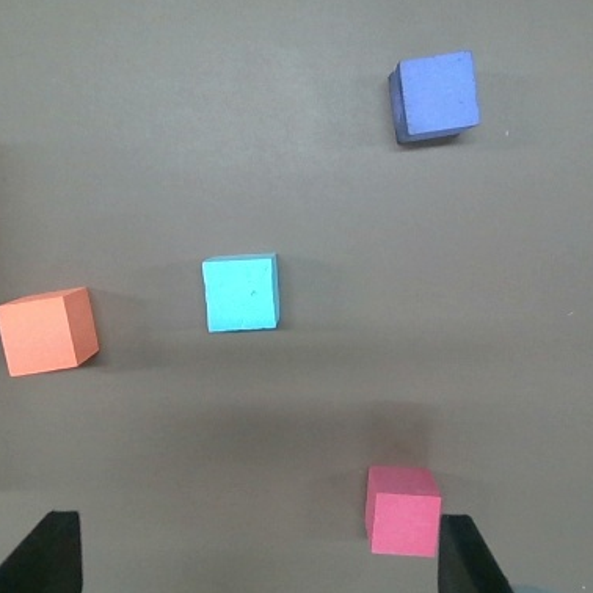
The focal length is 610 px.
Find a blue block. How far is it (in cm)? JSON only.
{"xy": [433, 88], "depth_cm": 48.7}
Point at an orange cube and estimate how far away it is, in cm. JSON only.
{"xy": [47, 330], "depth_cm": 51.3}
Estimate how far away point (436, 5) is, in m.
0.531
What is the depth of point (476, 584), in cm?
11.8
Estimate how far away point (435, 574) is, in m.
0.613
